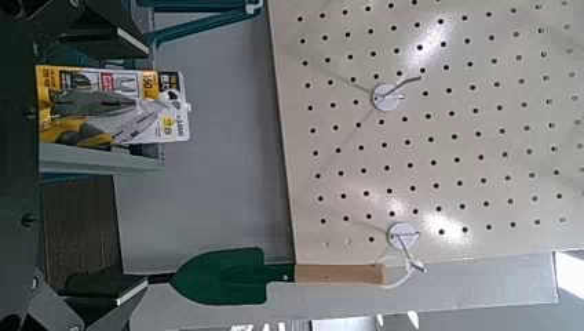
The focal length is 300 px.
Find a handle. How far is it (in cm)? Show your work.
Position in the image: (368, 273)
Edges: (295, 275), (384, 275)
Apparent size = 384 - 295 = 89 px
Actual size ≈ 8.7 cm
Distance from the camera = focal length × actual size / apparent size = 300 × 8.7 / 89 = 29.3 cm
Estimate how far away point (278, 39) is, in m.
0.384
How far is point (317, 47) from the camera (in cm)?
38.0
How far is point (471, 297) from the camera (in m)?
0.396
